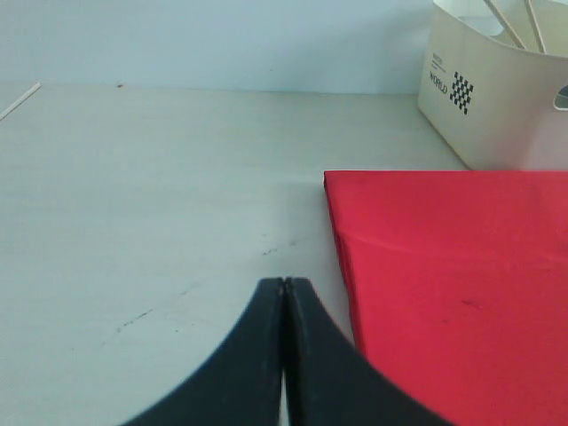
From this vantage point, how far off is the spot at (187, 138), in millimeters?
535 millimeters
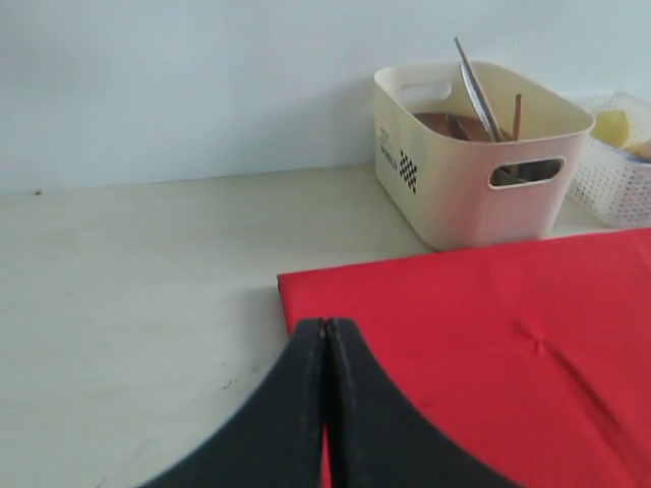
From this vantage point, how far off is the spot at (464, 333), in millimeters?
440 millimeters
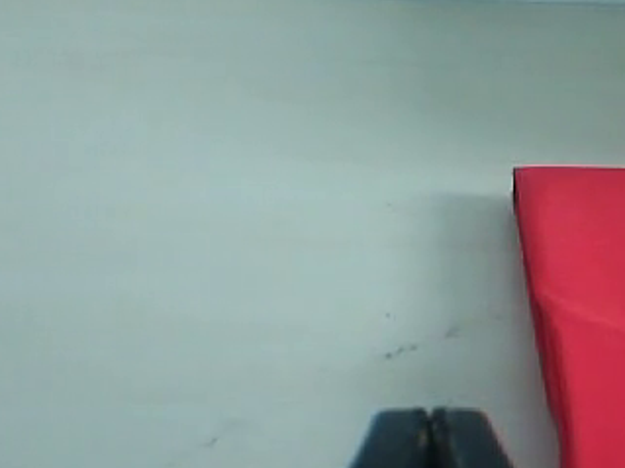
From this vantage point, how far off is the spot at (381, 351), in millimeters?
373 millimeters
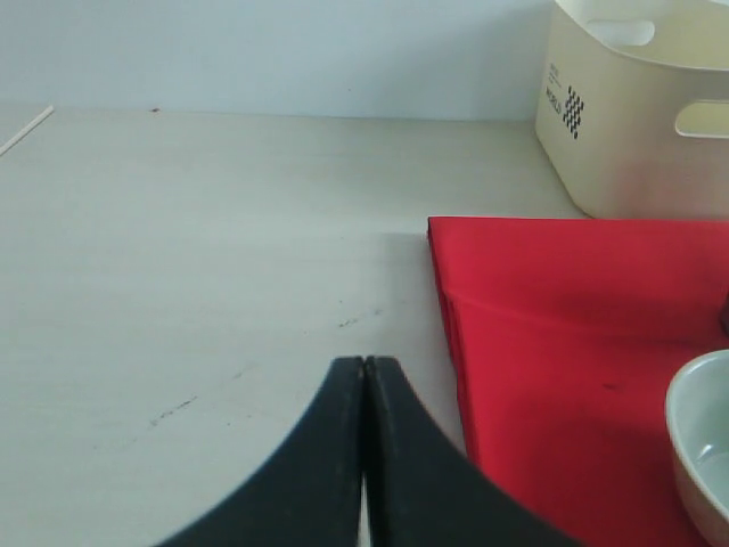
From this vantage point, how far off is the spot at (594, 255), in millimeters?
419 millimeters
